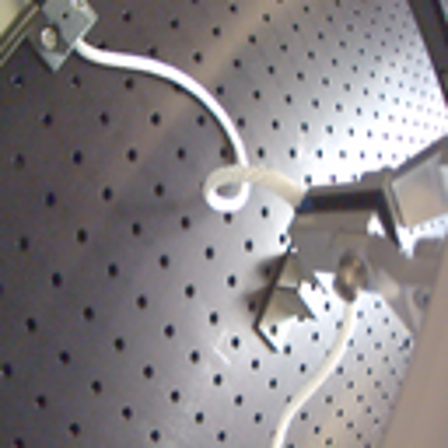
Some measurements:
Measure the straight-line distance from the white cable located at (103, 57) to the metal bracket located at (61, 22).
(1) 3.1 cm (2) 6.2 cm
(1) 3.1 cm
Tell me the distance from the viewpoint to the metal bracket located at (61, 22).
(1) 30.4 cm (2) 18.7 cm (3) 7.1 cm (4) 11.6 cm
(2) 18.7 cm
